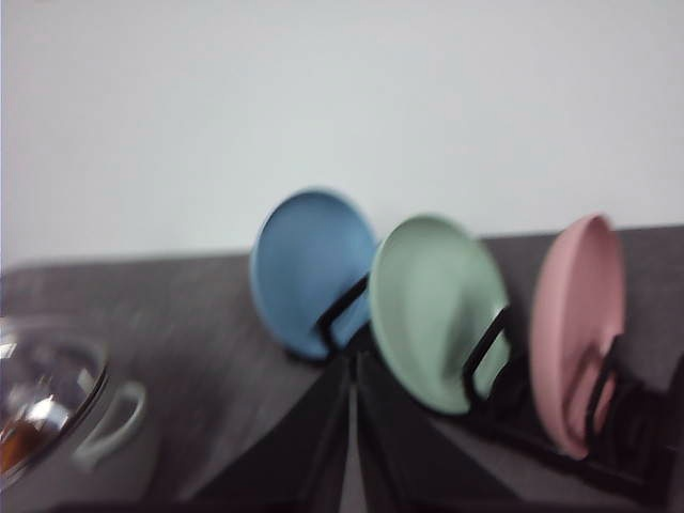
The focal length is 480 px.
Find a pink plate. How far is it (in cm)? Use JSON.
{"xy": [578, 310], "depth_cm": 44.0}
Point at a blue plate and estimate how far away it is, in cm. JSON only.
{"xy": [314, 248], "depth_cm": 58.4}
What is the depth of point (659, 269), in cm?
63.2
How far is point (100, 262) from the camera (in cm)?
95.4
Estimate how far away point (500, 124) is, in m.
0.689
